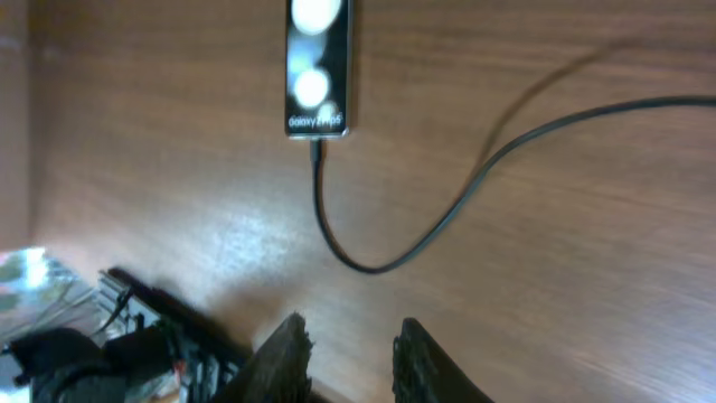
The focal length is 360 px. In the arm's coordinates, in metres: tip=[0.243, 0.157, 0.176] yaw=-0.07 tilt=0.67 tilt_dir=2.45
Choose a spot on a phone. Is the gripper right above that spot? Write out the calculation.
Phone: pixel (319, 18)
Spot straight below the gripper: (503, 237)
Offset right in the picture ~ -0.156 m
Offset up in the picture ~ 0.183 m
Picture right, in the arm's axes = (cos(yaw), sin(yaw)) = (cos(-0.07), sin(-0.07)) = (0.998, -0.070)
Picture up, in the arm's axes = (-sin(yaw), cos(yaw)) = (0.070, 0.998)
Move = offset right * picture right + offset up * picture up = -0.156 * (0.998, -0.070) + 0.183 * (0.070, 0.998) = (-0.143, 0.194) m
Goal = tip + move = (0.243, 0.157) + (-0.143, 0.194) = (0.100, 0.351) m
Distance to move = sqrt((-0.143)**2 + 0.194**2) = 0.241 m
Lined up (within 0.02 m)? 0.241 >= 0.02, so no
